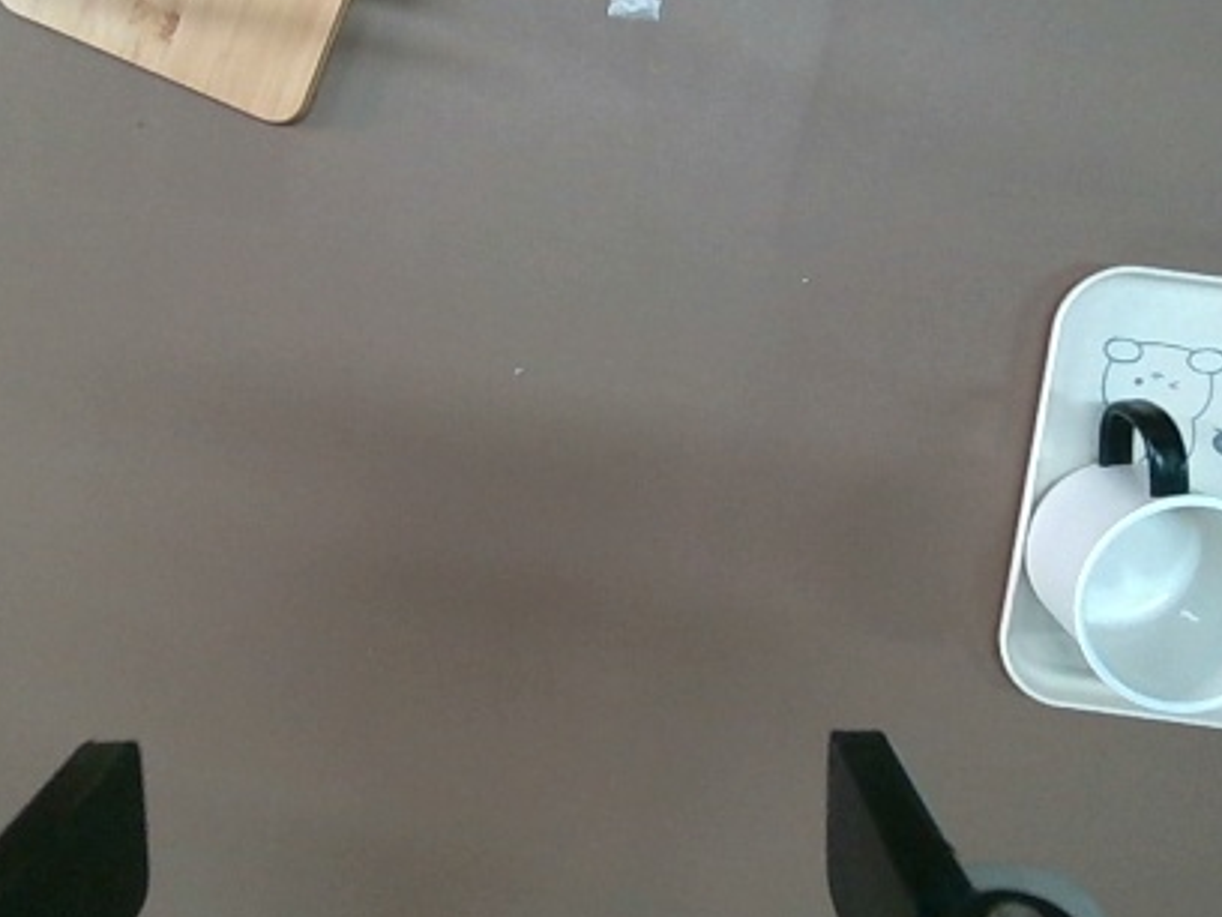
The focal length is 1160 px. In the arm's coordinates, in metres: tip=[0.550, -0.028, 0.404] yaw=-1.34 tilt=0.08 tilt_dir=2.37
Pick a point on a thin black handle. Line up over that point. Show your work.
Thin black handle: at (1145, 418)
Going straight down, the gripper lands at: (600, 344)
Gap right in the image: about 0.239 m
Gap up in the image: about -0.025 m
Image right, in the arm's axes = (cos(yaw), sin(yaw)) = (cos(-1.34), sin(-1.34)) = (0.229, -0.973)
Image up, in the arm's axes = (-sin(yaw), cos(yaw)) = (0.973, 0.229)
Move = gap right * image right + gap up * image up = 0.239 * (0.229, -0.973) + (-0.025) * (0.973, 0.229) = (0.030, -0.238) m
New position = tip + move = (0.550, -0.028) + (0.030, -0.238) = (0.580, -0.266) m
Length of the move = sqrt(0.030^2 + (-0.238)^2) = 0.240 m
Already lined up (within 0.02 m)? 0.240 >= 0.02, so no
